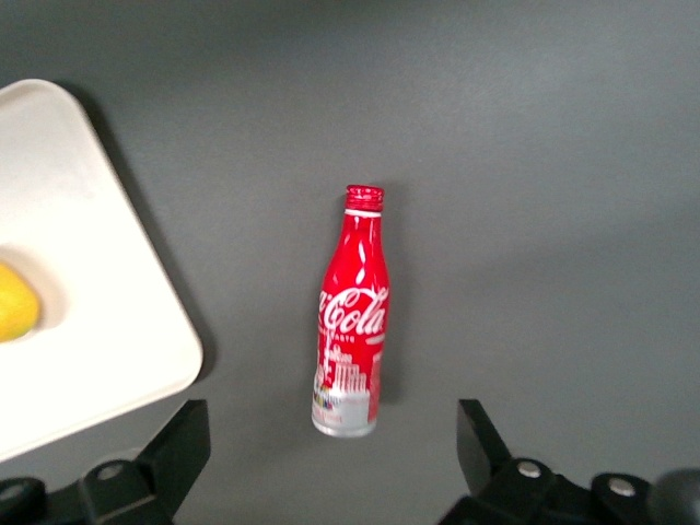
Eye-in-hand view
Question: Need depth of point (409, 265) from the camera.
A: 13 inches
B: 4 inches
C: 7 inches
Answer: A: 13 inches

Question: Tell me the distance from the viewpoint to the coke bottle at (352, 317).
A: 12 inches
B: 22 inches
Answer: A: 12 inches

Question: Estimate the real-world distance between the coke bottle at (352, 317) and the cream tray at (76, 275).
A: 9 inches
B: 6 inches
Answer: A: 9 inches

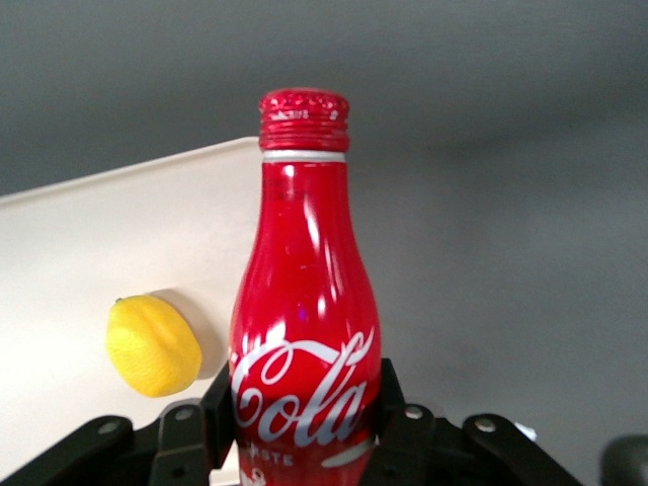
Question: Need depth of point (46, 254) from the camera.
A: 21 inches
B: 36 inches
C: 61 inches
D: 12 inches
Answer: D: 12 inches

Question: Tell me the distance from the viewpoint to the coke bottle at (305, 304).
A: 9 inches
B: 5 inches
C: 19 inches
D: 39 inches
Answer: B: 5 inches

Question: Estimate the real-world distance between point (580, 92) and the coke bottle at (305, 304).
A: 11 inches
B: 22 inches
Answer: A: 11 inches

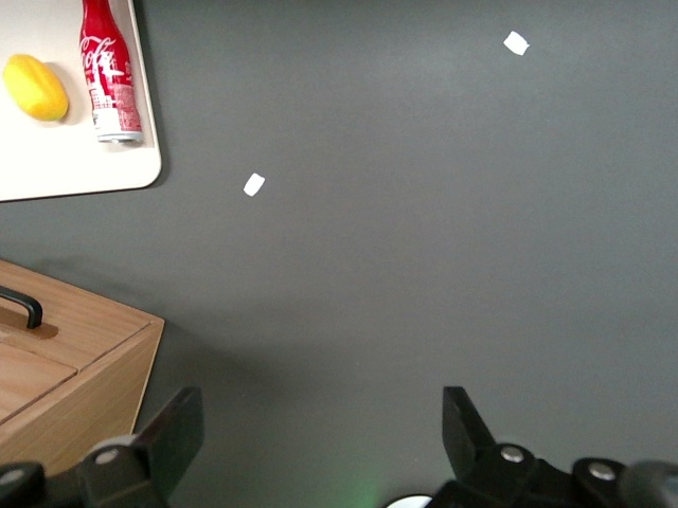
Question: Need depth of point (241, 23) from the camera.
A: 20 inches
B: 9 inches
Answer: A: 20 inches

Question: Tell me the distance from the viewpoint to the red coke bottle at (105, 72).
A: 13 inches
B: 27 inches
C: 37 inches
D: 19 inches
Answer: D: 19 inches

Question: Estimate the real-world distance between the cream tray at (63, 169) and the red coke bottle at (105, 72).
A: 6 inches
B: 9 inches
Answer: A: 6 inches

